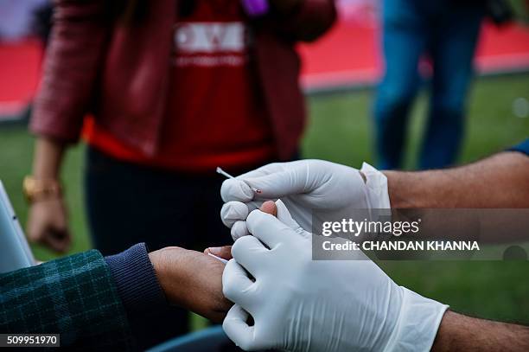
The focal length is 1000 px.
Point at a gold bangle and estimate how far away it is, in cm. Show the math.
Position in the image: (40, 188)
Opposite edges: (22, 188), (61, 188)
Span in the image = 61 - 22 = 39 px
Physical span ≈ 5.6 cm
Distance = focal length × physical span / span in the image = 1000 × 5.6 / 39 = 143.6 cm
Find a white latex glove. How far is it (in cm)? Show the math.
Position in the image: (303, 191)
Opposite edges: (222, 198), (386, 184)
Span in the image = √((386 - 222)² + (198 - 184)²) = 165 px
Physical span ≈ 19.5 cm
Distance = focal length × physical span / span in the image = 1000 × 19.5 / 165 = 118.2 cm
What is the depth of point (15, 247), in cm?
112.7
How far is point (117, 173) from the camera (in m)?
1.433
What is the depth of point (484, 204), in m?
1.283
